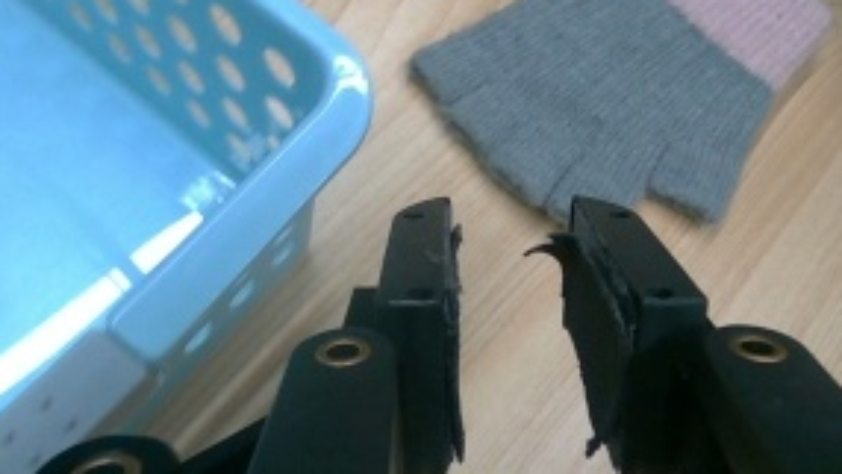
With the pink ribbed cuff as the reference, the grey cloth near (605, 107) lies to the left in the picture.
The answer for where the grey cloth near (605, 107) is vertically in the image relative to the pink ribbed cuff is down.
